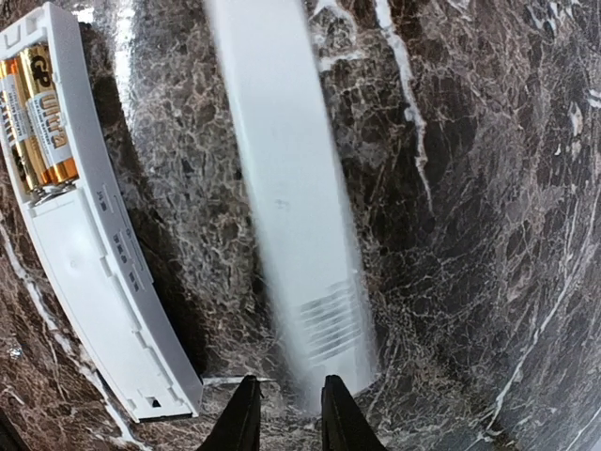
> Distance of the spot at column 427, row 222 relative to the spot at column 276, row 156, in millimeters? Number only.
65
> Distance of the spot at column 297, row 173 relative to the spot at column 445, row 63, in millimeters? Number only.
71
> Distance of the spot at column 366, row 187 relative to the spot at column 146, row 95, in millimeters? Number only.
81
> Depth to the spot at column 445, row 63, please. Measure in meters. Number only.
0.098
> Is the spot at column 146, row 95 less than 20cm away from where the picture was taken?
Yes
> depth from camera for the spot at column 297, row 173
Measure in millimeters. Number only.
89
